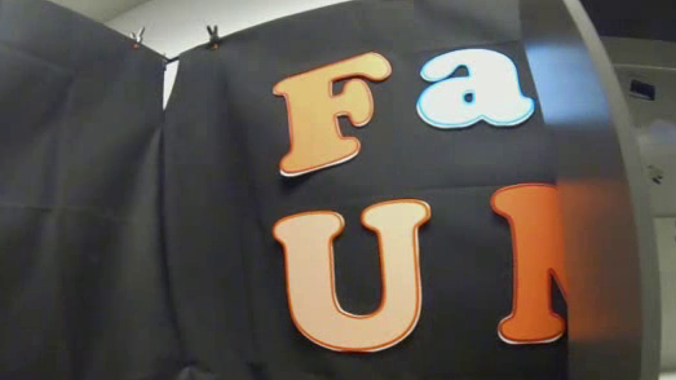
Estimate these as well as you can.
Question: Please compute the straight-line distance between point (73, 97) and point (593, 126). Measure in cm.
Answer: 98.4 centimetres

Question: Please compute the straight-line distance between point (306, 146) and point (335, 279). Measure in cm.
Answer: 33.2 centimetres

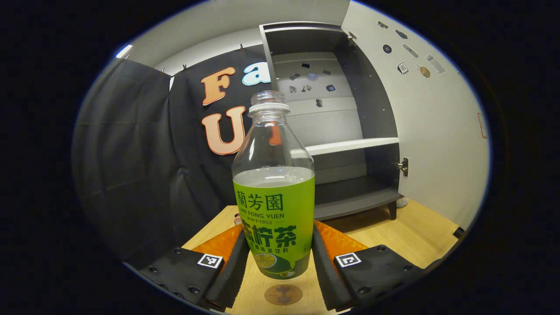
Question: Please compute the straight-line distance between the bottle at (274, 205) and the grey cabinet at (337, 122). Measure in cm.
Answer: 62.8 centimetres

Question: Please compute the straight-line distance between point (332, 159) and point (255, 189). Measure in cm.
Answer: 56.6 centimetres

